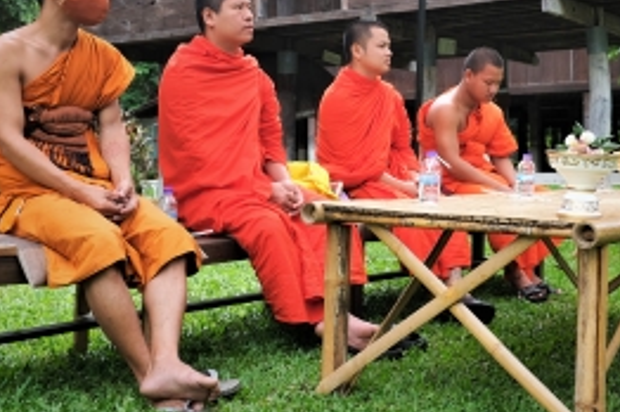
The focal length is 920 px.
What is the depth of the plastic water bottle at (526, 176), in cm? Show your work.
Opposite edges: (526, 153), (525, 195)
Physical span ≈ 19.6 cm
Span in the image = √((526 - 525)² + (195 - 153)²) = 42 px
Depth = focal length · physical span / span in the image = 920 · 19.6 / 42 = 429.3 cm
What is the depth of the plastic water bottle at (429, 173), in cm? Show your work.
Opposite edges: (430, 150), (429, 202)
Physical span ≈ 20.7 cm
Span in the image = √((430 - 429)² + (202 - 150)²) = 52 px
Depth = focal length · physical span / span in the image = 920 · 20.7 / 52 = 366.2 cm
